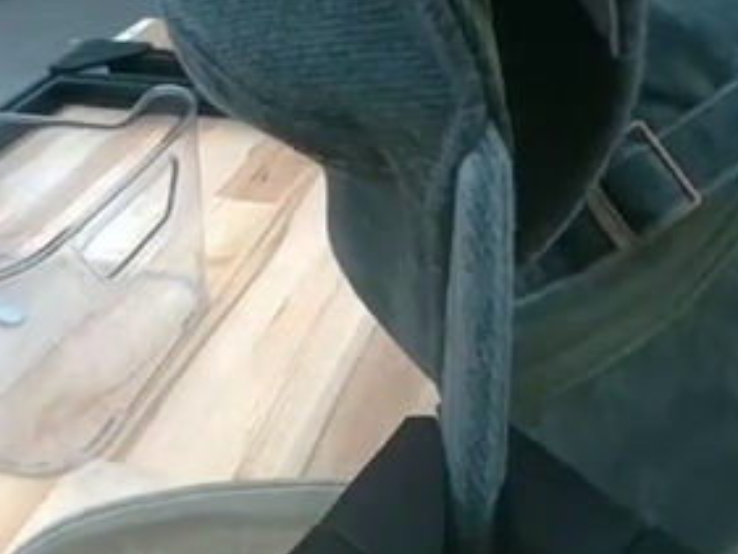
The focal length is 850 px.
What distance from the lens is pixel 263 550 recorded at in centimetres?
25.4

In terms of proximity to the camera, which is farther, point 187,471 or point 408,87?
point 187,471

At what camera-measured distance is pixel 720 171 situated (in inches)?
5.27

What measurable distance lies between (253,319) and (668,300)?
12.41 inches

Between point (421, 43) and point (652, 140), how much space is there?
5.8 centimetres

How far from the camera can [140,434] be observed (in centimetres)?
37.3

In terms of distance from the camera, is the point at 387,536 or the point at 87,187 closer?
the point at 387,536

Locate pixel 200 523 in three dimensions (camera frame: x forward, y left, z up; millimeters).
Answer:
(256, 51, -75)

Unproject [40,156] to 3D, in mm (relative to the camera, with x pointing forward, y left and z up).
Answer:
(601, 229, 84)

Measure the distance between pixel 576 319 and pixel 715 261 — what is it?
0.029 metres

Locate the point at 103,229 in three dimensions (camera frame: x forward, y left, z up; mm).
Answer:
(341, 105, 19)

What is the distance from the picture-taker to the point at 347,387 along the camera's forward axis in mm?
390

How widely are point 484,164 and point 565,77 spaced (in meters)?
0.034

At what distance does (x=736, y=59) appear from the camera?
5.41 inches

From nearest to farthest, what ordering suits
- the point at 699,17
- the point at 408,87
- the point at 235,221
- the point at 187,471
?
1. the point at 408,87
2. the point at 699,17
3. the point at 187,471
4. the point at 235,221

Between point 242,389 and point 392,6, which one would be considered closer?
point 392,6

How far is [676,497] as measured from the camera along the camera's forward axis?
5.94 inches

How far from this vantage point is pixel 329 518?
7.6cm

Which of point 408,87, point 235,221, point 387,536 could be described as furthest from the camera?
point 235,221

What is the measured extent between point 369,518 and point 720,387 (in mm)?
99

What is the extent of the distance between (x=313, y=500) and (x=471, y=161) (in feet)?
0.611

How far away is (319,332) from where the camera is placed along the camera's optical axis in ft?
1.394

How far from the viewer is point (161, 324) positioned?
424 millimetres
